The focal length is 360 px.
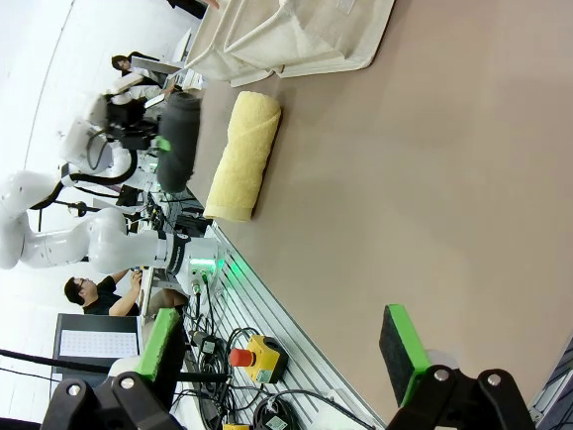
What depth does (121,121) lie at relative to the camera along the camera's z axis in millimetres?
677

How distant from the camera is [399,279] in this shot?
1.013 ft

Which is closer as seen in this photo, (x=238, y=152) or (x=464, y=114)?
(x=464, y=114)

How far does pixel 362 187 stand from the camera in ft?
1.245

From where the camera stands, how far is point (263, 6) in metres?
0.573

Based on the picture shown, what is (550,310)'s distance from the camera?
7.26 inches

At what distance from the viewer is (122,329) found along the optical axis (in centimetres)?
127.8

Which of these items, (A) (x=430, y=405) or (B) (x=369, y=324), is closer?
(A) (x=430, y=405)

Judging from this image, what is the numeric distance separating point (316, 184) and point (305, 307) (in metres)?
0.155

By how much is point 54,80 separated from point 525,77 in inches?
221.60

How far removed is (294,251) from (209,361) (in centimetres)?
69.7

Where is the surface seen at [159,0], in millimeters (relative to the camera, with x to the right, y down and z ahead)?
(-1901, -3223, 4498)

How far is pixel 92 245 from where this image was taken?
89.8cm

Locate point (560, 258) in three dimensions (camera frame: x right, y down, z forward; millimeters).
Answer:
(180, 27, 187)

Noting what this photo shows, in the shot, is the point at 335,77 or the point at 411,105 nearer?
the point at 411,105

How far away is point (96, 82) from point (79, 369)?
5.068 meters

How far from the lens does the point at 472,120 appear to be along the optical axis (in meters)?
0.270
